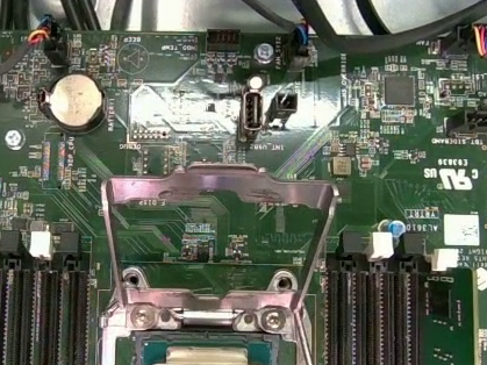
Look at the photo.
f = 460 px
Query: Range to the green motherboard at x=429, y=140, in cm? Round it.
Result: 17 cm.
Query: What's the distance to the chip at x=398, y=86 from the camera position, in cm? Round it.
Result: 18 cm.
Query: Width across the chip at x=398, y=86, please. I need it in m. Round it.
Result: 0.01 m.
